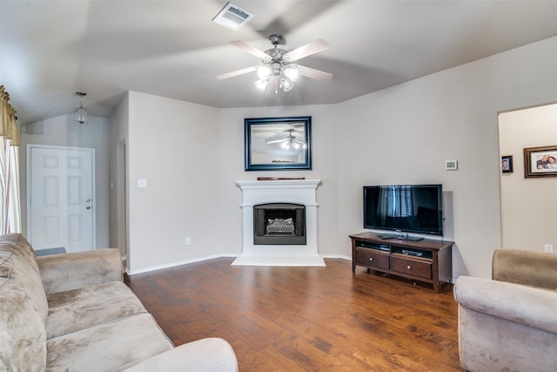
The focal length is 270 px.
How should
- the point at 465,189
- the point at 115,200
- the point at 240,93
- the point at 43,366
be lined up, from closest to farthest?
1. the point at 43,366
2. the point at 465,189
3. the point at 240,93
4. the point at 115,200

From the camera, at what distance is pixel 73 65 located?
9.25 ft

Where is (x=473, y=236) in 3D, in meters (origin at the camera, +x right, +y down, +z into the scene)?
(2.21, 0.57, 3.02)

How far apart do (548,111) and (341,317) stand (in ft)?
12.5

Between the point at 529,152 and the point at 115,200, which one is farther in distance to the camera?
the point at 115,200

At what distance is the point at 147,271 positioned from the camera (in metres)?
3.76

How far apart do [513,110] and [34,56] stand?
4.80 m

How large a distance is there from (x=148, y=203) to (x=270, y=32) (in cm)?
283

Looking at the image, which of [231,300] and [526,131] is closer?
[231,300]

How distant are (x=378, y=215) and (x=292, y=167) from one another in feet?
5.10

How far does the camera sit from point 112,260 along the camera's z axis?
2154 millimetres

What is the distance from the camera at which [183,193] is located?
4164 millimetres

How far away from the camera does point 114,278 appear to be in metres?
2.13

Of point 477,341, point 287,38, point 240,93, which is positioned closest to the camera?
point 477,341

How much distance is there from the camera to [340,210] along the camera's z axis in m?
4.32

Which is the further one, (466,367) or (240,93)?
(240,93)

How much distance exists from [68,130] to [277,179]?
381 cm

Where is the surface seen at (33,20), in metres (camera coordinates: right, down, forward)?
(-1.85, -1.25, 2.01)

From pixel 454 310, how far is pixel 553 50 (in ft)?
8.61

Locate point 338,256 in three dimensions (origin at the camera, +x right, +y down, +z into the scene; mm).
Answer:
(984, 1147, 4320)

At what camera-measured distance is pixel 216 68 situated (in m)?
3.04

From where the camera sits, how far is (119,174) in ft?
14.4

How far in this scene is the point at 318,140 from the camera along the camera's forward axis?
445cm
